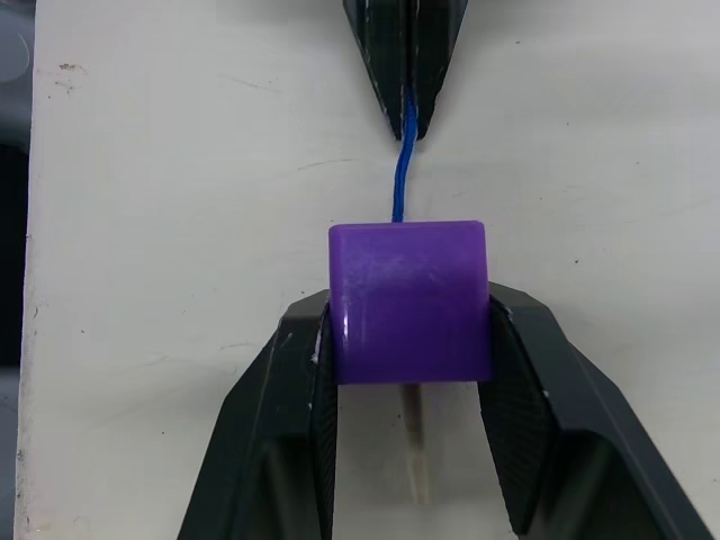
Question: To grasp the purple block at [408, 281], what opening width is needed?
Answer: roughly 2.9 centimeters

